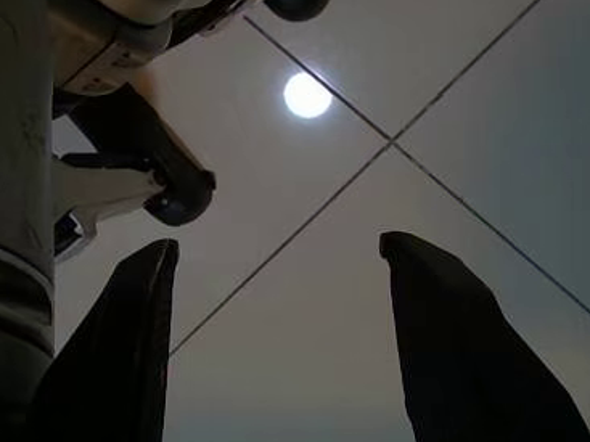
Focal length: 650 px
Between the spot at (270,341) and the spot at (357,155), which is further from where the shot was taken? Answer in a sentence. That would be the spot at (270,341).
What depth does the camera see the spot at (399,65) at? Round it. Tell me briefly. Somewhere near 21 in.
Let me know the depth of the spot at (348,172). Round it. Tell me briefly. Looks like 24 in.
Compare the spot at (523,275) with the spot at (494,52): which one is closer to the camera? Answer in a sentence. It's the spot at (494,52).
How far is it from the spot at (494,52) over to the spot at (348,172)? Round it. Tell me briefly. Around 6 in, point to point.
Report the depth value at the spot at (476,187). Round it. Answer in a sentence. The camera is 24 in from the spot at (476,187).
What's the distance between the spot at (357,155) and the spot at (399,65)? Round it. Tell me briefly. Roughly 4 in.
